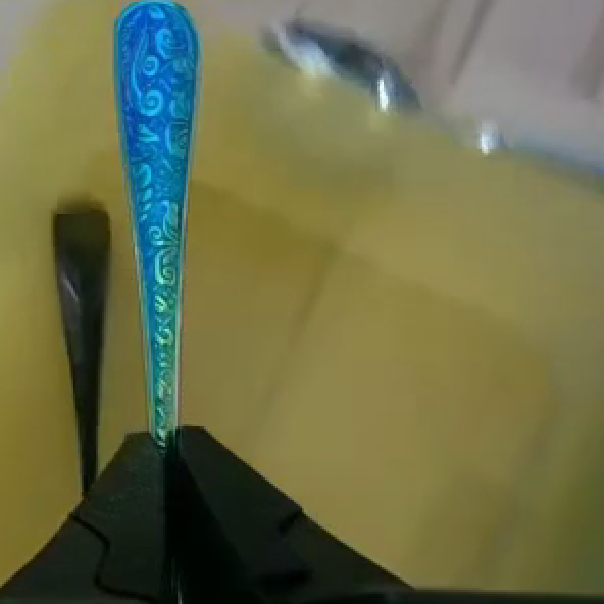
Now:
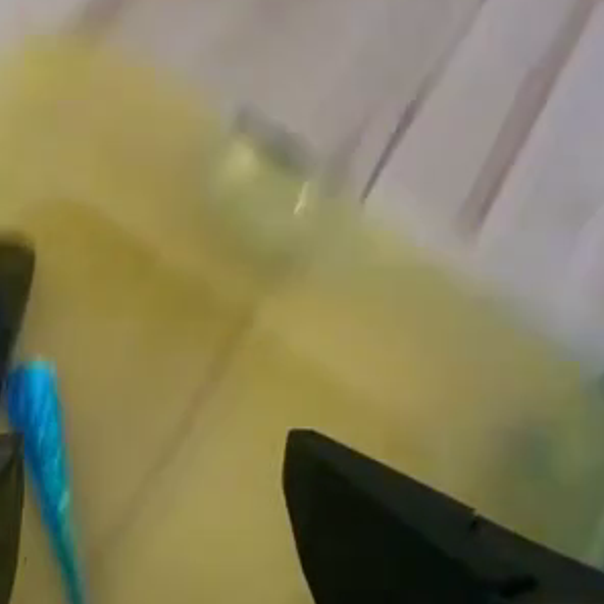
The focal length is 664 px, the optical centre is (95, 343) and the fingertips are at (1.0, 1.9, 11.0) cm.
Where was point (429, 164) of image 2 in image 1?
[526, 34]
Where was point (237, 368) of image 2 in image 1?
[329, 300]
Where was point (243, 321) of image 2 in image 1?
[329, 250]
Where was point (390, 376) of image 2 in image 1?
[498, 284]
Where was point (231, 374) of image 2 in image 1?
[323, 308]
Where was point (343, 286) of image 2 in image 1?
[434, 198]
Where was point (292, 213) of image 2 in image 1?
[367, 127]
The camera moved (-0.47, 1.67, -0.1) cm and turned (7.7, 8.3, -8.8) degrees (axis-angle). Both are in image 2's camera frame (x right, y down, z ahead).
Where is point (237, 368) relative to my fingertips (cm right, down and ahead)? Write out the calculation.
In image 1: (329, 300)
Lens distortion: small
With the camera's turn undone = (329, 300) rotated by (-7.7, -8.3, 8.8) degrees = (223, 417)
Parallax in y = 417 - 368 = 49 px
Pixels from centre = 417 - 343 = 74 px
Depth = (focal length * move down - pixels from centre * move ahead) / parallax = (664 * 1.67 - 74 * (-0.1)) / 49 = (1108.88 - (-7.4)) / 49 = 1116.28 / 49 = 22.8 cm
Right of the camera = (x - centre x) * depth / focal length = (237 - 95) * 22.8 / 664 = 4.9 cm
Down from the camera = (y - centre y) * depth / focal length = (368 - 343) * 22.8 / 664 = 0.9 cm
Offset = (right, down, depth) - fingertips = (4.9, 0.9, 22.8) - (1.0, 1.9, 11.0) = (3.9, -1.0, 11.8) cm
Would closing now pinch that exact spot? no
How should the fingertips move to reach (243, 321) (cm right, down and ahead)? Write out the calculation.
In image 1: (329, 250)
Lens distortion: small
With the camera's turn undone = (329, 250) rotated by (-7.7, -8.3, 8.8) degrees = (229, 369)
Parallax in y = 369 - 321 = 48 px
Pixels from centre = 369 - 343 = 26 px
Depth = (focal length * move down - pixels from centre * move ahead) / parallax = (664 * 1.67 - 26 * (-0.1)) / 48 = (1108.88 - (-2.6)) / 48 = 1111.48 / 48 = 23.2 cm
Right of the camera = (x - centre x) * depth / focal length = (243 - 95) * 23.2 / 664 = 5.2 cm
Down from the camera = (y - centre y) * depth / focal length = (321 - 343) * 23.2 / 664 = -0.8 cm
Offset = (right, down, depth) - fingertips = (5.2, -0.8, 23.2) - (1.0, 1.9, 11.0) = (4.2, -2.7, 12.2) cm
Would closing now pinch that exact spot? no
